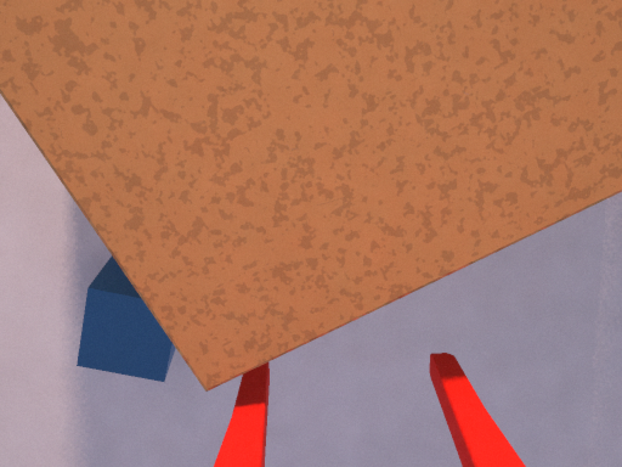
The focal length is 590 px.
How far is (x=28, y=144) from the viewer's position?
0.166 meters

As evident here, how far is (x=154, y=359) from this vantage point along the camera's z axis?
0.163 metres

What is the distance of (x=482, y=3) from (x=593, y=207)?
0.383 ft

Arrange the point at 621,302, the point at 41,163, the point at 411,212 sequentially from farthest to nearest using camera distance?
the point at 621,302 → the point at 41,163 → the point at 411,212

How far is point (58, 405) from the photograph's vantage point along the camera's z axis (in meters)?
0.195

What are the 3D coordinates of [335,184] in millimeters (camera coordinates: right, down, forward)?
(4, -8, 92)

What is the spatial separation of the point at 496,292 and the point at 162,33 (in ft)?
0.459

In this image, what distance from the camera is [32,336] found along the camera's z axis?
0.611 feet

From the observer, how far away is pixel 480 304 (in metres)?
0.190

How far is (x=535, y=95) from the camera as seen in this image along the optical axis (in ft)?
0.292

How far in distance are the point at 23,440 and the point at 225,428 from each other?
0.068 metres

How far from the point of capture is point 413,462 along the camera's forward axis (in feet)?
0.686

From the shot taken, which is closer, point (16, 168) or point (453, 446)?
point (16, 168)

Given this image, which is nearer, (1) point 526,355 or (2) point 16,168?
(2) point 16,168

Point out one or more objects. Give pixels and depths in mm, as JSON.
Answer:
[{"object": "cube", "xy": [122, 330], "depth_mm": 160}]

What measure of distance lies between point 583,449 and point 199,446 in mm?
136

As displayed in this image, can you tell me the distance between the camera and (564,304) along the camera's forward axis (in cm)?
19.1

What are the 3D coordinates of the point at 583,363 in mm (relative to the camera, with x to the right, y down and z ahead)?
(92, 44, 199)
